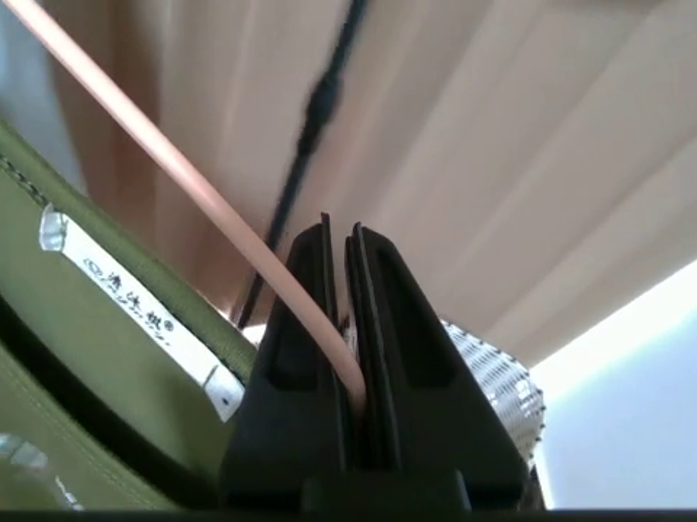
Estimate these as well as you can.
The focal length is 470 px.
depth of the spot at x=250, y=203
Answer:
89.7 centimetres
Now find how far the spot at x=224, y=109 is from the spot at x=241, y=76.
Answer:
6.7 centimetres
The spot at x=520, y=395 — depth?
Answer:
86.0 centimetres
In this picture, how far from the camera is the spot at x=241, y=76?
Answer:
68.5 centimetres
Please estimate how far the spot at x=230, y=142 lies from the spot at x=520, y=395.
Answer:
66.8 centimetres
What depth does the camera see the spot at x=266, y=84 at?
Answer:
69.7 centimetres
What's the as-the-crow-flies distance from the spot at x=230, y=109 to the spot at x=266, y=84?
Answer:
7.5 centimetres
